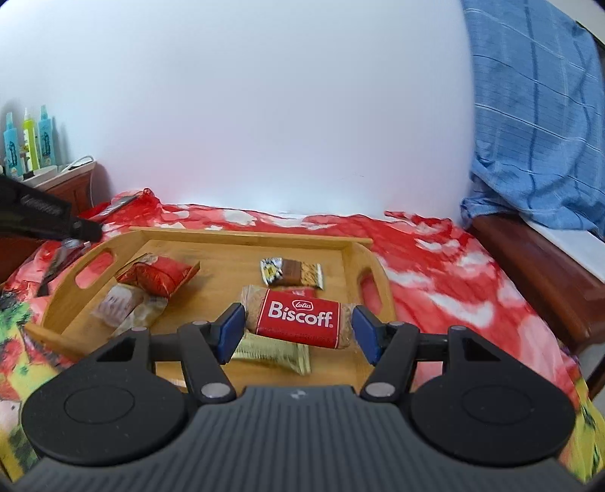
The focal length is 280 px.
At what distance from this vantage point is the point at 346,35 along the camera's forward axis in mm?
464

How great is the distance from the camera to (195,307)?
273mm

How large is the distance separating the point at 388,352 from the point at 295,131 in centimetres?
56.2

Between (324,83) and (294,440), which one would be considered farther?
(324,83)

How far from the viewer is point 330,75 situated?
51.0 centimetres

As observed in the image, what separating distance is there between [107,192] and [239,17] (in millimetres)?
579

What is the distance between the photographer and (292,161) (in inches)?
23.60

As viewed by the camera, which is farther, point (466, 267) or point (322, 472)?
point (466, 267)

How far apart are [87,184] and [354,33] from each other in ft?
2.405

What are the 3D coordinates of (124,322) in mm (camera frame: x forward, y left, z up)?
(224, 167, -78)

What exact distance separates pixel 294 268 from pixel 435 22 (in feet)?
1.948

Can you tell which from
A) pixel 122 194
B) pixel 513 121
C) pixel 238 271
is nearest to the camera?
pixel 238 271

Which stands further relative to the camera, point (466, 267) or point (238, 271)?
point (466, 267)

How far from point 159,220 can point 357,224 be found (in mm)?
386

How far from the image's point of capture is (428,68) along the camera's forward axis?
0.474 metres

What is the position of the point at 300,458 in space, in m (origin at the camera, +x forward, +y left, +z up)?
(0.038, 0.000, -0.037)

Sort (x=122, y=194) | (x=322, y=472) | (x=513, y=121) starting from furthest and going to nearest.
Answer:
(x=122, y=194) → (x=513, y=121) → (x=322, y=472)

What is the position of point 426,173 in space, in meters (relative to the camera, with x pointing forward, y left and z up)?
(0.579, -0.287, 0.151)

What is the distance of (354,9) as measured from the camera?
0.433 meters

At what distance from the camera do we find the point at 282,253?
38.1 centimetres

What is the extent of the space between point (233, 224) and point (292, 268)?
22.3cm

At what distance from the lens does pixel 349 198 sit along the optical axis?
623 mm

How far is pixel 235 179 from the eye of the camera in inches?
24.68
